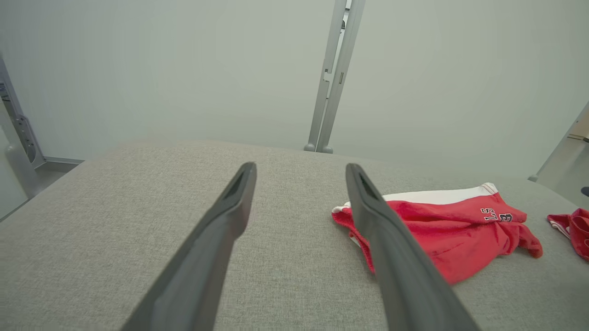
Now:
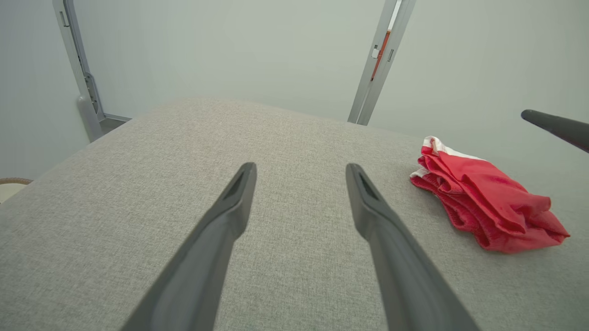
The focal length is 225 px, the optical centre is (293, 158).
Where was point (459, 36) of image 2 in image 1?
[402, 57]
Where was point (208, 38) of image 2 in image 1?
[153, 71]
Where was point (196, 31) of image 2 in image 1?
[140, 64]
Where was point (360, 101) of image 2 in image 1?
[318, 123]
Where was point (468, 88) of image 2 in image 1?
[416, 104]
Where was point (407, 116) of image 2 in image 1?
[363, 134]
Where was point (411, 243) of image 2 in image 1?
on the gripper
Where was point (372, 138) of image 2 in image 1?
[326, 170]
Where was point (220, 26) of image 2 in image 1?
[165, 58]
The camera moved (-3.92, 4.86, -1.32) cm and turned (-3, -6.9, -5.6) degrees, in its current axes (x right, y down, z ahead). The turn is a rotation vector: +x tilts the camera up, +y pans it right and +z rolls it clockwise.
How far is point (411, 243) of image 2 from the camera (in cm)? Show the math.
Match in image 1: it moves with the camera, so can't triangulate
Estimated depth ~ 6.6 cm
